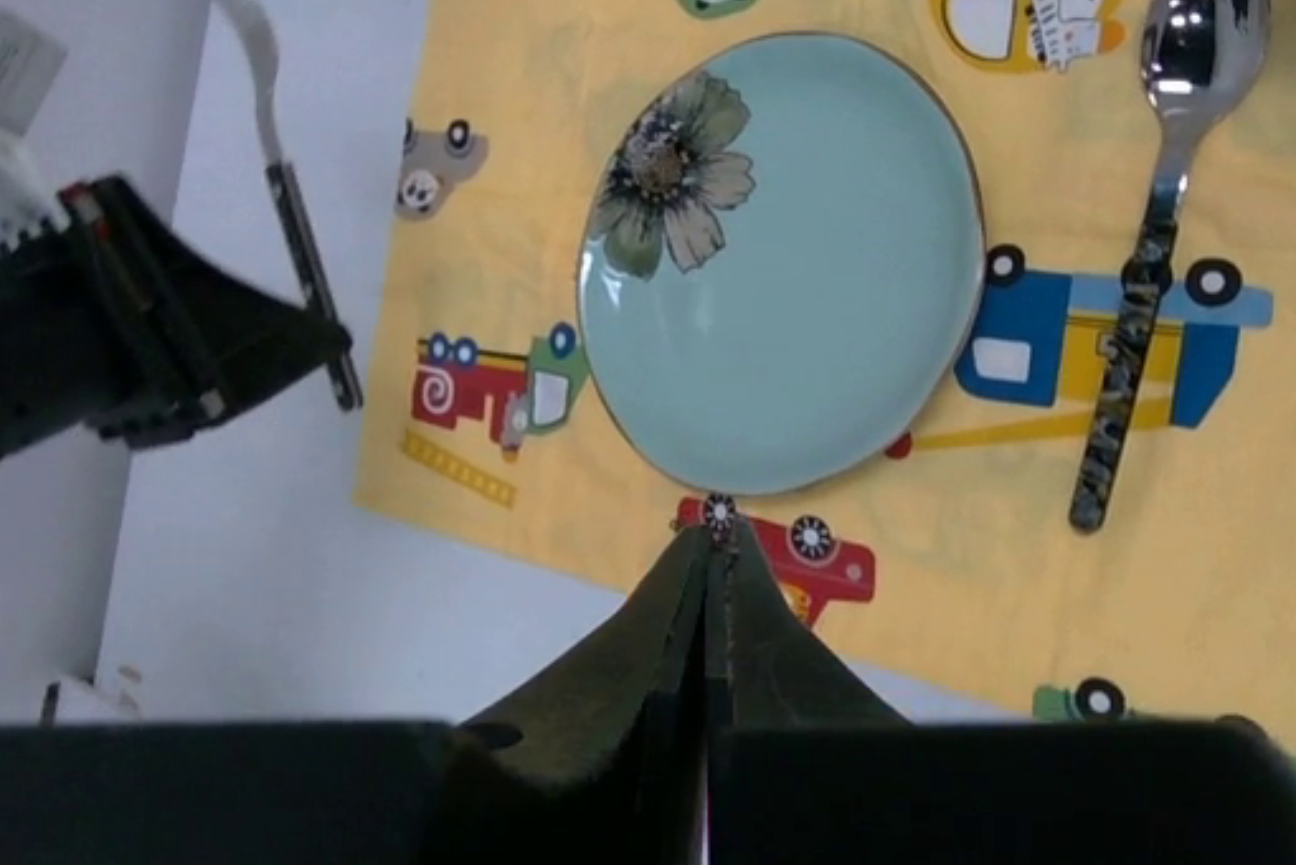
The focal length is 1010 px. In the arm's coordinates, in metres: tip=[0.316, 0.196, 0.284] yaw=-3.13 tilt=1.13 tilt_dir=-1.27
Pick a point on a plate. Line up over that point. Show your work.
Plate: at (784, 252)
Where the gripper would land: (1115, 563)
Offset right in the picture ≈ -0.125 m
Offset up in the picture ≈ 0.137 m
Picture right, in the arm's axes = (cos(yaw), sin(yaw)) = (cos(-3.13), sin(-3.13)) = (-1.000, -0.012)
Picture up, in the arm's axes = (-sin(yaw), cos(yaw)) = (0.012, -1.000)
Move = offset right × picture right + offset up × picture up = -0.125 × (-1.000, -0.012) + 0.137 × (0.012, -1.000) = (0.127, -0.136) m
New position = tip + move = (0.316, 0.196) + (0.127, -0.136) = (0.443, 0.060) m
Length of the move = √(0.127² + (-0.136)²) = 0.186 m
Lined up to begin with (within 0.02 m)? 0.186 ≥ 0.02, so no
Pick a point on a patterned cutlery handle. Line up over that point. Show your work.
Patterned cutlery handle: at (1145, 277)
Where the gripper would land: (1115, 563)
Offset right in the picture ≈ 0.021 m
Offset up in the picture ≈ 0.100 m
Picture right, in the arm's axes = (cos(yaw), sin(yaw)) = (cos(-3.13), sin(-3.13)) = (-1.000, -0.012)
Picture up, in the arm's axes = (-sin(yaw), cos(yaw)) = (0.012, -1.000)
Move = offset right × picture right + offset up × picture up = 0.021 × (-1.000, -0.012) + 0.100 × (0.012, -1.000) = (-0.020, -0.100) m
New position = tip + move = (0.316, 0.196) + (-0.020, -0.100) = (0.296, 0.096) m
Length of the move = √((-0.020)² + (-0.100)²) = 0.102 m
Lined up to begin with (within 0.02 m)? 0.102 ≥ 0.02, so no
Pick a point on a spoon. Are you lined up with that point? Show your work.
Spoon: at (1208, 24)
Where the gripper would land: (1115, 563)
Offset right in the picture ≈ 0.052 m
Offset up in the picture ≈ 0.179 m
Picture right, in the arm's axes = (cos(yaw), sin(yaw)) = (cos(-3.13), sin(-3.13)) = (-1.000, -0.012)
Picture up, in the arm's axes = (-sin(yaw), cos(yaw)) = (0.012, -1.000)
Move = offset right × picture right + offset up × picture up = 0.052 × (-1.000, -0.012) + 0.179 × (0.012, -1.000) = (-0.050, -0.180) m
New position = tip + move = (0.316, 0.196) + (-0.050, -0.180) = (0.266, 0.016) m
Length of the move = √((-0.050)² + (-0.180)²) = 0.187 m
Lined up (within 0.02 m)? 0.187 ≥ 0.02, so no
